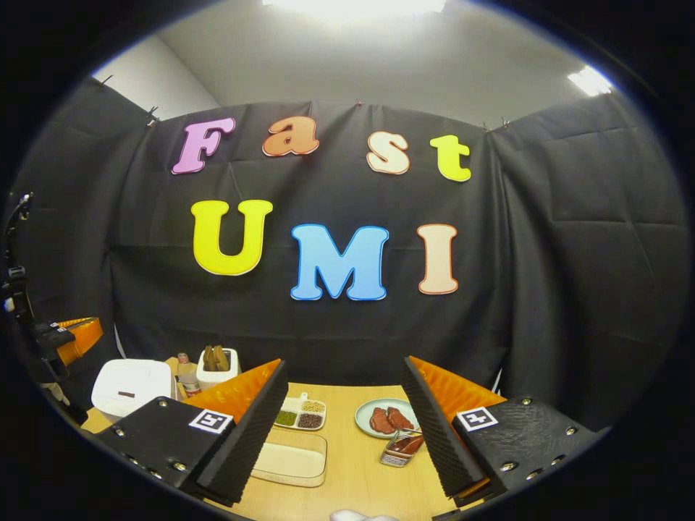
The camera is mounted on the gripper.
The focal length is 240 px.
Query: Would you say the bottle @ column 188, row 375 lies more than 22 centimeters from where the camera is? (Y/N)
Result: Y
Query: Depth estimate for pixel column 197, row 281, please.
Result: roughly 78.3 centimeters
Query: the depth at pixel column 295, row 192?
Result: roughly 83.1 centimeters
